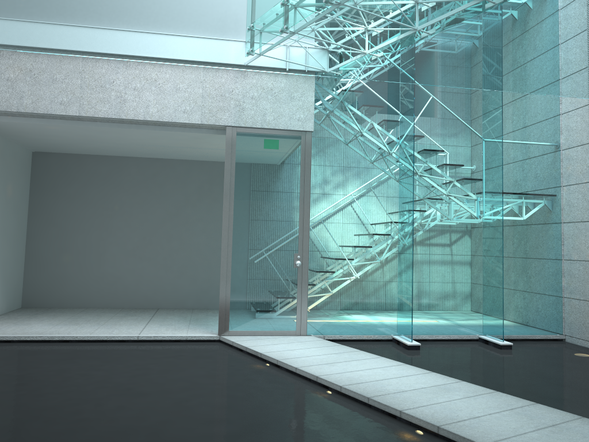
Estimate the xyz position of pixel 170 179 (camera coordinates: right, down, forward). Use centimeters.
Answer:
(-167, -32, 688)

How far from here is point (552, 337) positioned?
5.45m

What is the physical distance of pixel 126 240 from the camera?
673cm

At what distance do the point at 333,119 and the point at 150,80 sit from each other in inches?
72.8

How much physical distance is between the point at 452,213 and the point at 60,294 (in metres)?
4.93

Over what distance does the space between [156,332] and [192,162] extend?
269 centimetres

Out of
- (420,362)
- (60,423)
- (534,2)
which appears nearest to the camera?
(534,2)

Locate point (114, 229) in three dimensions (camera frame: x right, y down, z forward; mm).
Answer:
(-2366, 350, 6711)

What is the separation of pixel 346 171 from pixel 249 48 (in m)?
3.31

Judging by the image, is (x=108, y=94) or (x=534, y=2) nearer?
(x=534, y=2)

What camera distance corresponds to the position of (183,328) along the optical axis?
17.2 ft

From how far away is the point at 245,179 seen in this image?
5.06m

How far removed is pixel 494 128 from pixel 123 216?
4.67 metres

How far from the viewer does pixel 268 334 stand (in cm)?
498

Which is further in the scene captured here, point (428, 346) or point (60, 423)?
point (428, 346)

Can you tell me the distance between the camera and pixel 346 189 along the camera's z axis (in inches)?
206

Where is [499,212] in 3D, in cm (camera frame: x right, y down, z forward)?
(206, 9, 513)

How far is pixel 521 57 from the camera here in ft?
7.26

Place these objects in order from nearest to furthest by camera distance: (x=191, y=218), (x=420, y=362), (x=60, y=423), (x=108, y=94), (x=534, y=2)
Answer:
1. (x=534, y=2)
2. (x=60, y=423)
3. (x=420, y=362)
4. (x=108, y=94)
5. (x=191, y=218)

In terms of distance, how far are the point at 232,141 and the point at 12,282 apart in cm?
335

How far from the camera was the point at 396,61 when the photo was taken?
211 centimetres

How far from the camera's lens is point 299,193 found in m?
5.14
